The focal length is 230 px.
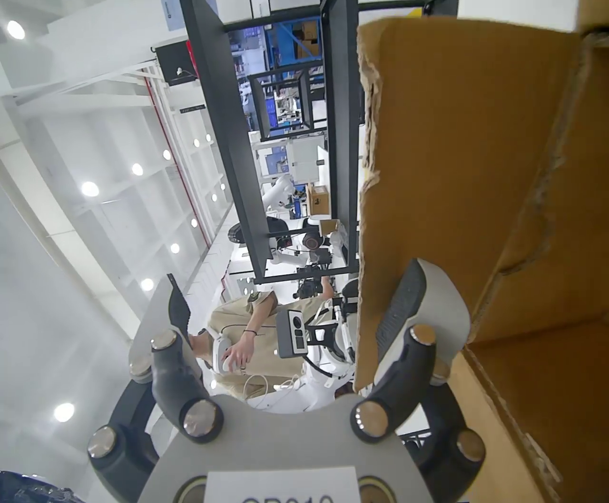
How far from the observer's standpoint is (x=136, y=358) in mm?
75

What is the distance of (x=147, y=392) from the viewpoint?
7.2 centimetres

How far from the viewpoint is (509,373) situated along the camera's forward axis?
0.179 m

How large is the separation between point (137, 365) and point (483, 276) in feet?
0.693

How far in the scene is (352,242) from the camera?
0.698m

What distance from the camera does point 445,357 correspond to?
7.4 centimetres

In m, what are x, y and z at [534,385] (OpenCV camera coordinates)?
(0.195, 0.109, 0.167)

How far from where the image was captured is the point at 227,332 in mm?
1018

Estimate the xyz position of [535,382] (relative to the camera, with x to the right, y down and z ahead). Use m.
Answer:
(0.197, 0.108, 0.169)

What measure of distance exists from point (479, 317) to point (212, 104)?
2.090 ft

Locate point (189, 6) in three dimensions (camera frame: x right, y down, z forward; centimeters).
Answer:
(-21.6, -50.1, 42.6)

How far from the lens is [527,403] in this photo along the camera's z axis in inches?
6.26

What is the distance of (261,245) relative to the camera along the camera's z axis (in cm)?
80.4

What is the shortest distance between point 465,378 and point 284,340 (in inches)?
8.68

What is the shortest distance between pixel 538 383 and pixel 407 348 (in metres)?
0.207

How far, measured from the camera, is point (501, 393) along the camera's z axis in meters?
0.169

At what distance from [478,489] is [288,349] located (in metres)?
0.240
